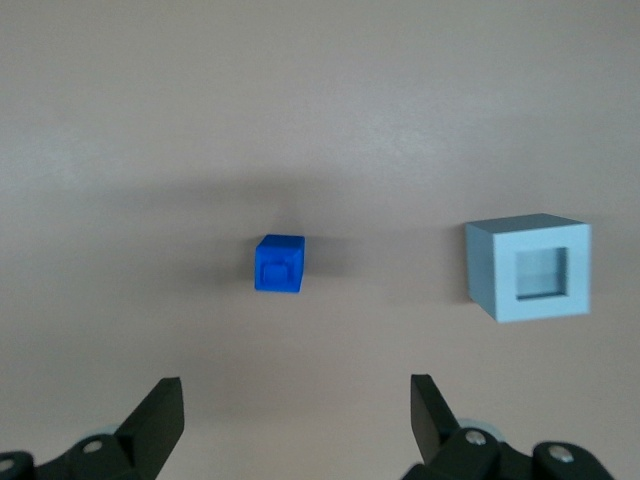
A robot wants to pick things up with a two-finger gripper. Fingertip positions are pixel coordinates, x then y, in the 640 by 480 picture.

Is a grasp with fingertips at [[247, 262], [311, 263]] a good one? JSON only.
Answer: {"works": true}

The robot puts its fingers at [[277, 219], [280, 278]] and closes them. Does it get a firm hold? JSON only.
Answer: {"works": false, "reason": "finger_hits_object"}

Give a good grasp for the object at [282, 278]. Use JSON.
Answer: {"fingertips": [[248, 263], [311, 266]]}

